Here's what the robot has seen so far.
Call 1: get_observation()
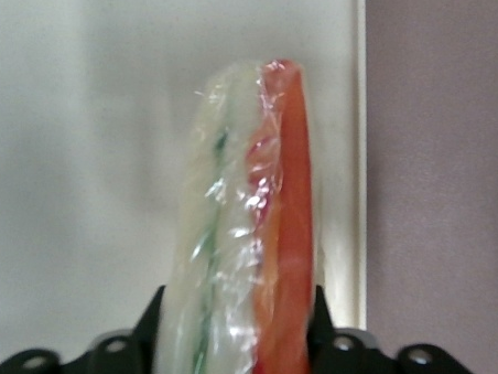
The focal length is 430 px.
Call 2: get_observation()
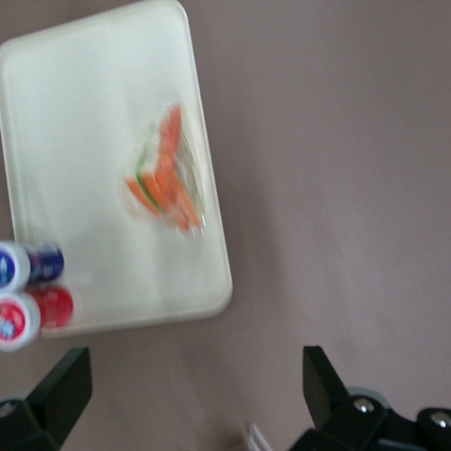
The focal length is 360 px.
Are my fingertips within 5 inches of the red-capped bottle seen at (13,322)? no
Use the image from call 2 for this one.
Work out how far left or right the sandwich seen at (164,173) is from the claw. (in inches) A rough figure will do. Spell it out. two inches to the left
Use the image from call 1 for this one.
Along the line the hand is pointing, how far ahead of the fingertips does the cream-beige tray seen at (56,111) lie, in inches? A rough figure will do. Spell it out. three inches
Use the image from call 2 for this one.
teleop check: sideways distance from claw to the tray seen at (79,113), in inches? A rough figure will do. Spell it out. seven inches to the left
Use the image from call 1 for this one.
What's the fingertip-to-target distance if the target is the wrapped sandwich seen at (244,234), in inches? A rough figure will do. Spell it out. two inches
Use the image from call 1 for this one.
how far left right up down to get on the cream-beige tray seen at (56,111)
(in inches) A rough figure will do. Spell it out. four inches to the left, then three inches up
